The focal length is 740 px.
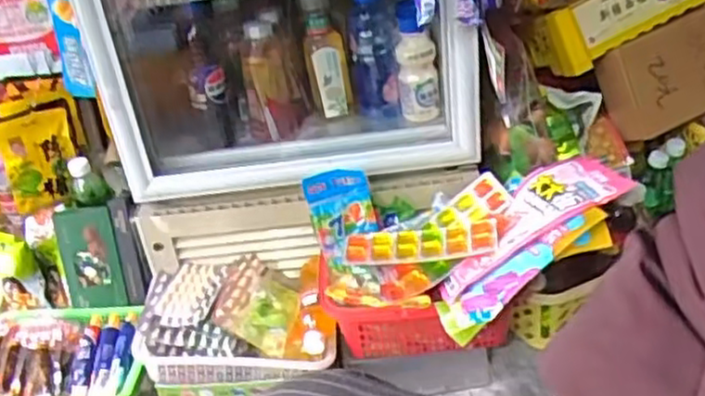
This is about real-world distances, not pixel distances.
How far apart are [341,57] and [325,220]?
0.252m

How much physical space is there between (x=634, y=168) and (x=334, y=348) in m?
0.538

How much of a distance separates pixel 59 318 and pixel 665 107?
0.960 meters

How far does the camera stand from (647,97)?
1119mm

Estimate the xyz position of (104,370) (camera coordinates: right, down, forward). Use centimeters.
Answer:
(-33.4, 23.2, 98.6)

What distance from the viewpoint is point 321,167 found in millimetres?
1057

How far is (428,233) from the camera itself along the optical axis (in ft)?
3.280

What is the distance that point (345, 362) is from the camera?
1.034 m

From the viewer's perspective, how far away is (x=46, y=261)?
1150mm

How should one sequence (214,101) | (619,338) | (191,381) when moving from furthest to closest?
(214,101), (191,381), (619,338)

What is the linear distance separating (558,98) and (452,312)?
42.1 cm

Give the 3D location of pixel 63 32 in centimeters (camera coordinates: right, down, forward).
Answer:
(-41.0, -23.4, 104.4)

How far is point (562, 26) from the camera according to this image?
1060mm

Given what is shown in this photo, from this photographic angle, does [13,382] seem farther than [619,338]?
Yes

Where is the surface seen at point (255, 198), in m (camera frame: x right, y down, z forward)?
(-0.141, 0.001, 1.070)

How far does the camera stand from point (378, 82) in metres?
1.115

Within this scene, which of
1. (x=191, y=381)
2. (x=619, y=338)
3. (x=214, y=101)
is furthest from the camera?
(x=214, y=101)

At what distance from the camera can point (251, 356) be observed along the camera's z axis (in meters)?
0.996

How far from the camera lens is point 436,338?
98.7 cm

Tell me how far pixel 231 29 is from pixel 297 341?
447mm

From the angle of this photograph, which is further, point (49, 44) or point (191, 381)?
point (49, 44)

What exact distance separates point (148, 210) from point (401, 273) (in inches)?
15.07
